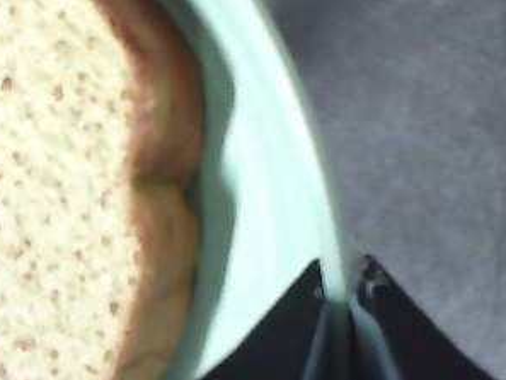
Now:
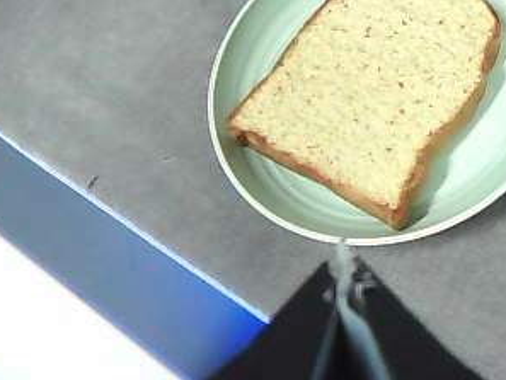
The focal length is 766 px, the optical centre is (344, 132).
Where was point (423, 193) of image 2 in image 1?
hidden
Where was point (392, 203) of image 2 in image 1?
hidden
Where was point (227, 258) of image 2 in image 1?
out of view
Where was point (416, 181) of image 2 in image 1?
hidden
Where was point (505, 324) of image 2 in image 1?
out of view
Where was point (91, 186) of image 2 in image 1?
out of view
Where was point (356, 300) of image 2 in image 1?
on the gripper
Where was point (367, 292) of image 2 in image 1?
on the gripper
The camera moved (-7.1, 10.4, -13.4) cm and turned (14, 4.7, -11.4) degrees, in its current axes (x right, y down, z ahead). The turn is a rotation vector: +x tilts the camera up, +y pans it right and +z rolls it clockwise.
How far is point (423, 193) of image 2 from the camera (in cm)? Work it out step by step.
Same point in image 1: hidden, so can't triangulate
Depth ≈ 40.2 cm
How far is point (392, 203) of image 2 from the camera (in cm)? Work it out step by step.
Same point in image 1: hidden, so can't triangulate
Depth ≈ 37.9 cm
